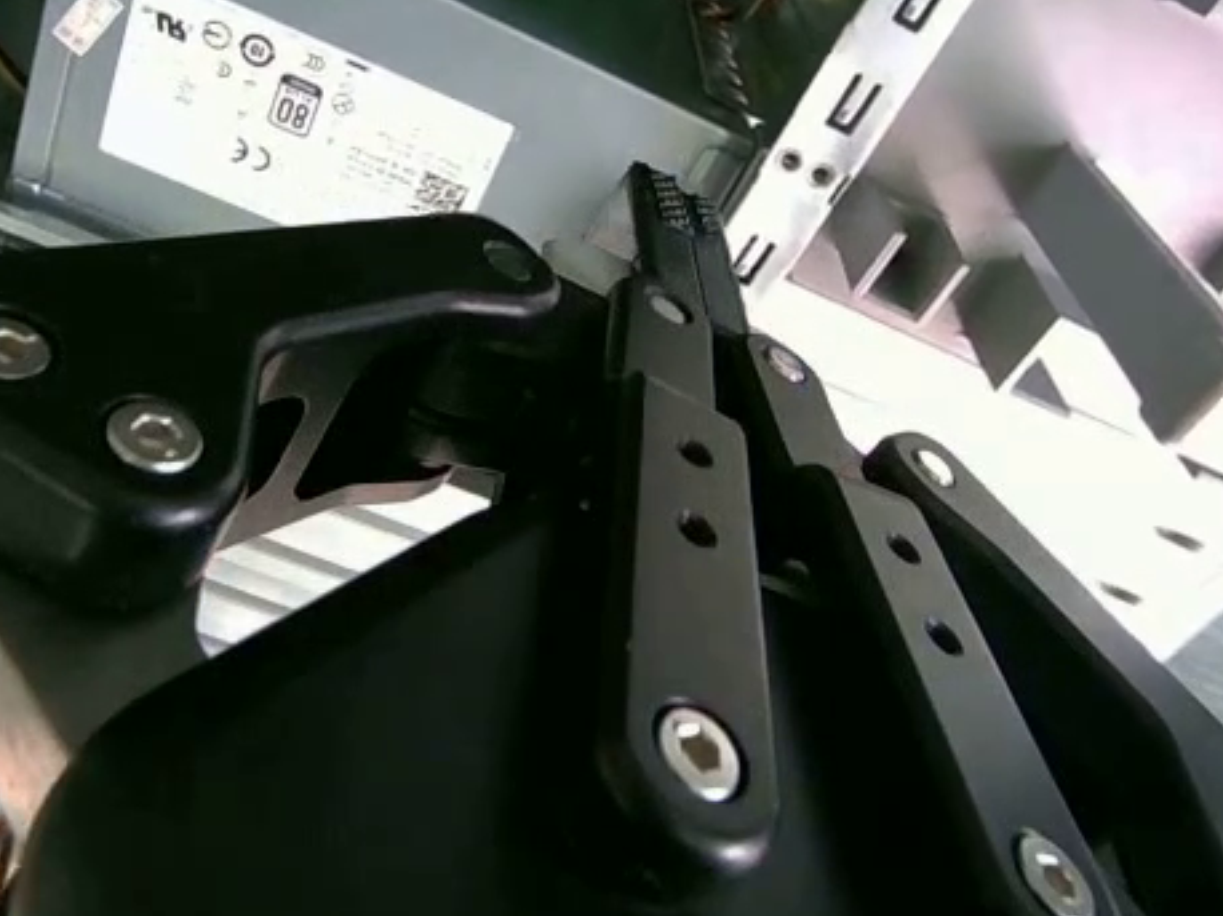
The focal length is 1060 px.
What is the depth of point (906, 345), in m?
0.428
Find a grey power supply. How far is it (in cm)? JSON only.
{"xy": [321, 17], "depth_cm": 20.5}
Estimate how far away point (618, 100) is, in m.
0.212
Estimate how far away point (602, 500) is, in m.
0.088
